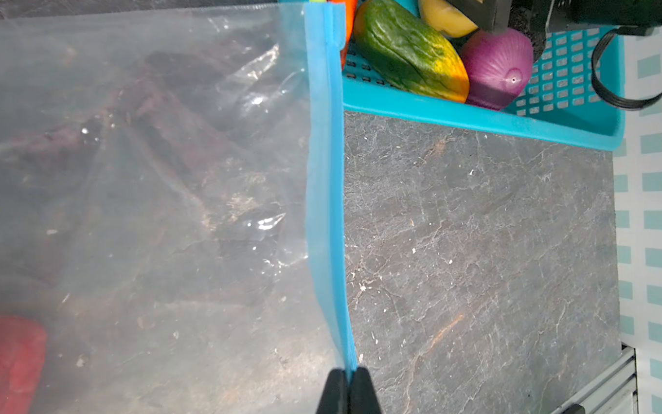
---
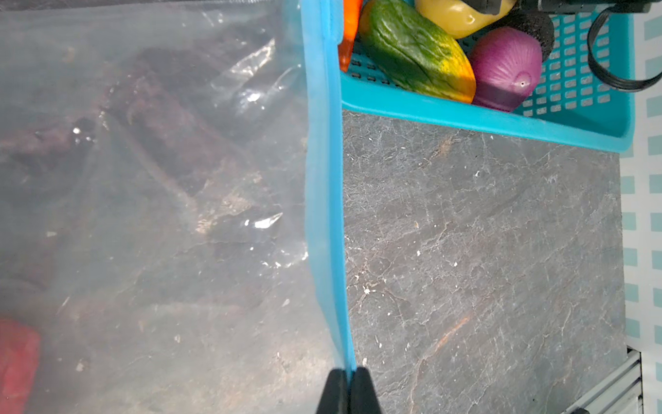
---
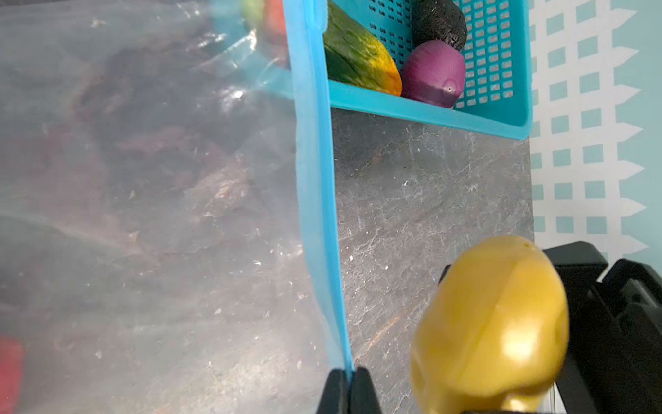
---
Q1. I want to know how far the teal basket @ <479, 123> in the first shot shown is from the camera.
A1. Approx. 19.5 centimetres.

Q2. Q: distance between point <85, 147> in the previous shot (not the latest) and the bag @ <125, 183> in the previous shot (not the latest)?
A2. Approx. 2.5 centimetres.

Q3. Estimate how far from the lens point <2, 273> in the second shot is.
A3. Approx. 17.0 centimetres.

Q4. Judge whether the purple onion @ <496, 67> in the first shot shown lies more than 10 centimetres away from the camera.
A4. Yes.

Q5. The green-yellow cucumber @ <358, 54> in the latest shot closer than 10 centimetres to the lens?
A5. No.

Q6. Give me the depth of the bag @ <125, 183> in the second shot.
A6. Approx. 19.3 centimetres.

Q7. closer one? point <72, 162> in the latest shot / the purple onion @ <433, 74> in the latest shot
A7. Point <72, 162> in the latest shot.

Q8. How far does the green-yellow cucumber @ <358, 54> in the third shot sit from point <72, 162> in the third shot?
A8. Approx. 21.2 centimetres.

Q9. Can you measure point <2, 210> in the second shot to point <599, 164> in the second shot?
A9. Approx. 66.6 centimetres.

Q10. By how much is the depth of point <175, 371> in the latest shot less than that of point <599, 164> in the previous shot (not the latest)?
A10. 25.9 centimetres.

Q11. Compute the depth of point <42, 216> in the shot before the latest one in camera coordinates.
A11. Approx. 17.7 centimetres.

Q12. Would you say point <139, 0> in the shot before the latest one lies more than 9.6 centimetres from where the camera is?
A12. Yes.

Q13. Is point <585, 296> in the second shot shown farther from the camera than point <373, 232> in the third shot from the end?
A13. Yes.

